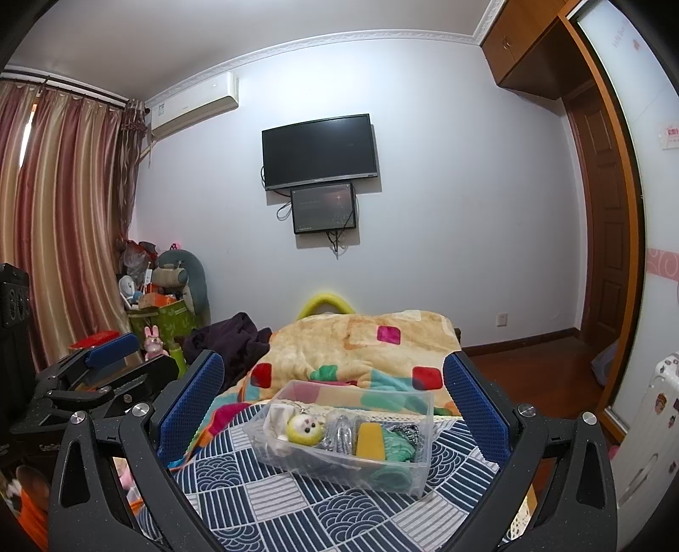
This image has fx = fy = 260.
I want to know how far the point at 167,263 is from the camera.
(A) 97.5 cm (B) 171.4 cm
B
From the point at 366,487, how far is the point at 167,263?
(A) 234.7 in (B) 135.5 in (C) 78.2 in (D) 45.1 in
C
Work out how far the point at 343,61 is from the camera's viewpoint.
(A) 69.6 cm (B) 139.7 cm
B
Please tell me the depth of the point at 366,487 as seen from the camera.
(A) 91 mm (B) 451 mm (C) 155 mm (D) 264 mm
D
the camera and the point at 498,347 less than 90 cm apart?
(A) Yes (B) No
B
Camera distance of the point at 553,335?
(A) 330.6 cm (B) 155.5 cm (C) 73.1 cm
B
